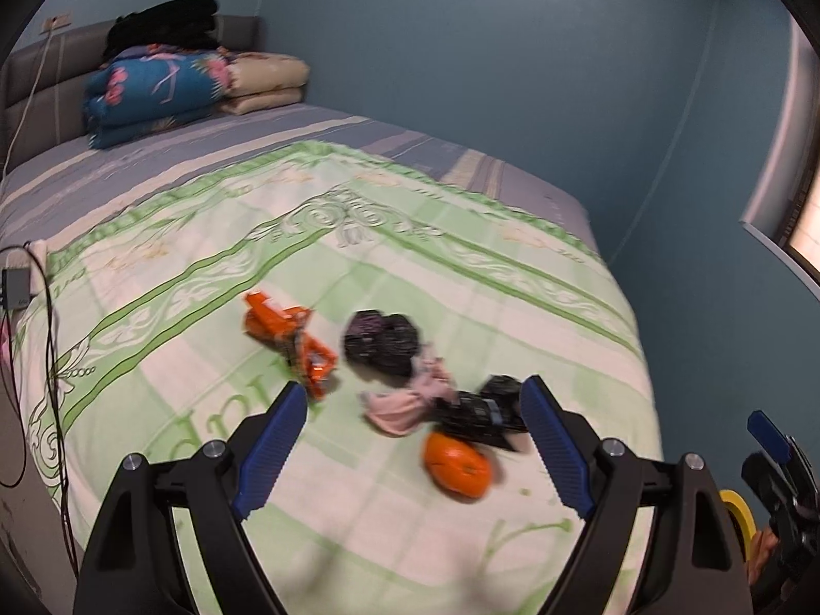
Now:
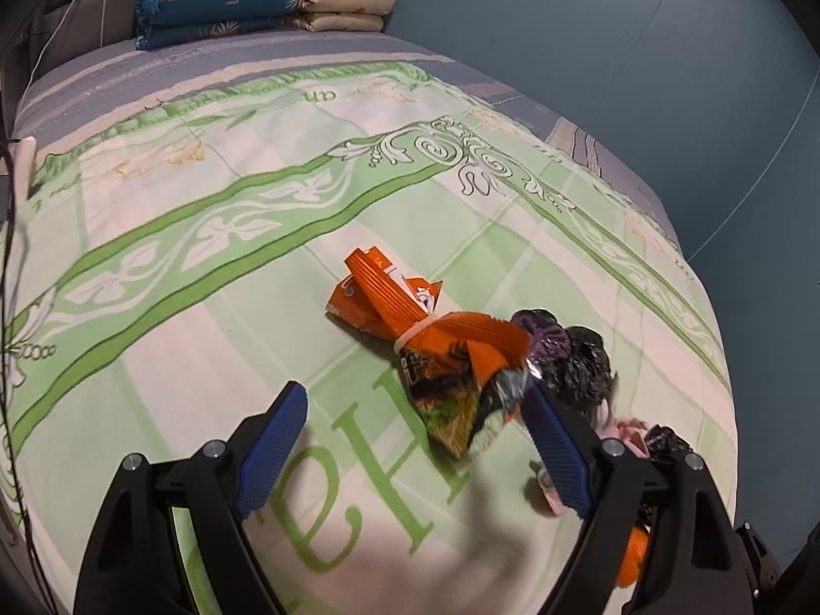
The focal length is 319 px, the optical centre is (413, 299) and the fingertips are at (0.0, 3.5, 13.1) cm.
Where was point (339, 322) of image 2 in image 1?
[252, 336]
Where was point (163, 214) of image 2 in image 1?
[148, 291]
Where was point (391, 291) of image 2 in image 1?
[269, 312]
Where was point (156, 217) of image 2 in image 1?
[145, 293]
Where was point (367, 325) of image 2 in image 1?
[265, 335]
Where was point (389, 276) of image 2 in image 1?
[267, 306]
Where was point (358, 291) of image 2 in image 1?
[255, 316]
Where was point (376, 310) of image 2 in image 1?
[264, 323]
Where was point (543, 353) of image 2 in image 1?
[359, 333]
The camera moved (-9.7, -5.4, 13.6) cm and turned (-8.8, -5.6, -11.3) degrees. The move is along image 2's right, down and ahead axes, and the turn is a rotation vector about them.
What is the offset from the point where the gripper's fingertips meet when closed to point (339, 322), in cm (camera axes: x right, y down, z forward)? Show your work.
Match in image 1: (252, 336)
Lens distortion: noticeable, but triangulation still works here
Without the rotation = (252, 336) rotated by (8.8, 5.6, 11.3) degrees = (290, 259)
Parallax in y = 259 - 322 = -63 px
Pixels from centre = 259 - 299 = -40 px
Depth = (focal length × move down - pixels from centre × move ahead) / parallax = (319 × (-5.4) - (-40) × 13.6) / (-63) = (-1722.6 - (-544)) / (-63) = -1178.6 / (-63) = 18.7 cm
Right of the camera = (x - centre x) × depth / focal length = (339 - 413) × 18.7 / 319 = -4.3 cm
Down from the camera = (y - centre y) × depth / focal length = (322 - 299) × 18.7 / 319 = 1.3 cm
Offset = (right, down, depth) - fingertips = (-4.3, 1.3, 18.7) - (0.0, 3.5, 13.1) = (-4.3, -2.2, 5.6) cm
Between the fingers? no
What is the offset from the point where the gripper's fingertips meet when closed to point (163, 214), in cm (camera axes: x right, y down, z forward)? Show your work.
Match in image 1: (148, 291)
Lens distortion: too large to triangulate
Estimated depth ≈ 18.2 cm
Right of the camera ≈ -19.3 cm
Down from the camera ≈ -6.5 cm
Offset = (right, down, depth) - fingertips = (-19.3, -6.5, 18.2) - (0.0, 3.5, 13.1) = (-19.3, -10.0, 5.1) cm
Between the fingers? no
